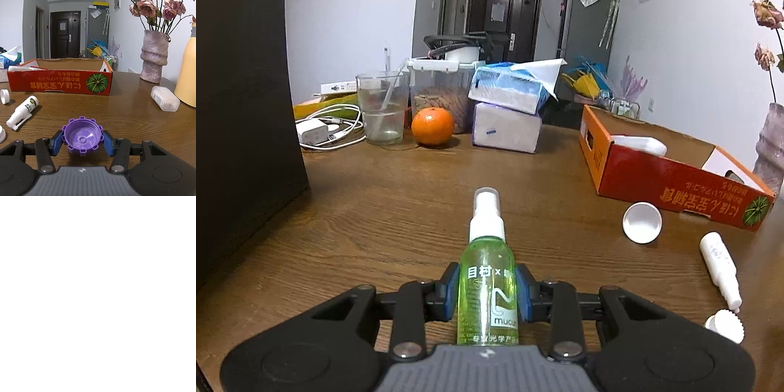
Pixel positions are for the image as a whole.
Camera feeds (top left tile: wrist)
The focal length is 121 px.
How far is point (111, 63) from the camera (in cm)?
189.3
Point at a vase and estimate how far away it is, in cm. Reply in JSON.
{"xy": [155, 56], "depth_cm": 43.1}
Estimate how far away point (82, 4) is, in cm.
347.4
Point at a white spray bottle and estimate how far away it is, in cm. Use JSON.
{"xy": [24, 112], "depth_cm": 23.2}
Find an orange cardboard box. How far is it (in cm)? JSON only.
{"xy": [60, 83], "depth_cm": 34.3}
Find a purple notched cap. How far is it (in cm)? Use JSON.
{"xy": [82, 136], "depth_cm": 14.6}
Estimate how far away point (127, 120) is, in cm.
25.2
